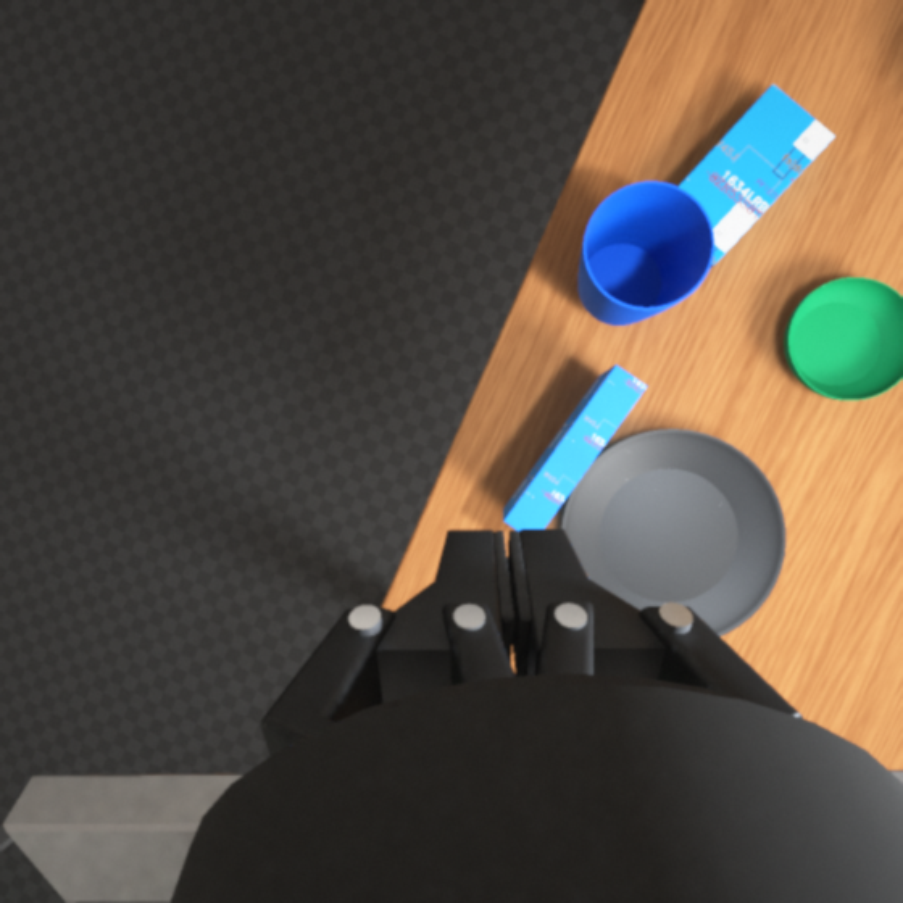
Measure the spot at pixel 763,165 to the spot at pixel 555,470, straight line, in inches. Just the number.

12.3

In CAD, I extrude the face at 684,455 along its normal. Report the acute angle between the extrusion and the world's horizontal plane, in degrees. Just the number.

73

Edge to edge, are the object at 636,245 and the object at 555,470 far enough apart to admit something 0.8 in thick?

Yes

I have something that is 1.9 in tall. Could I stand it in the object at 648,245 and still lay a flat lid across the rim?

Yes

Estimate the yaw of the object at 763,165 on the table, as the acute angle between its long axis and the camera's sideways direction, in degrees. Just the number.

47

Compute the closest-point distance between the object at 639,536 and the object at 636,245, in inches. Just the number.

3.8

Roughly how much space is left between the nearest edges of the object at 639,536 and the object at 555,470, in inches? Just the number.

0.3

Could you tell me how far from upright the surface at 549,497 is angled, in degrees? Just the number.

90

